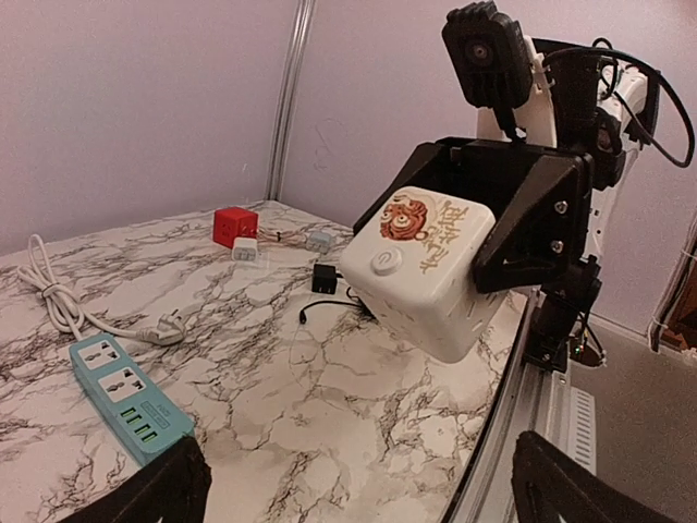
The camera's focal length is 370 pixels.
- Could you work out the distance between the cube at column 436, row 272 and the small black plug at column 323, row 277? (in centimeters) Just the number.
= 41.0
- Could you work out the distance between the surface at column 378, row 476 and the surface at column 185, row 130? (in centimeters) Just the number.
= 75.5
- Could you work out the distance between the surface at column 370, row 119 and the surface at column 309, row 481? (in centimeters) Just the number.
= 78.1
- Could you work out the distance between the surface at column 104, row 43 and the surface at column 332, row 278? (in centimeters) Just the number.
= 59.7
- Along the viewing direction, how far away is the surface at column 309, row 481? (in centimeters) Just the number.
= 25.3
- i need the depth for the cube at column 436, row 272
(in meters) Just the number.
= 0.139
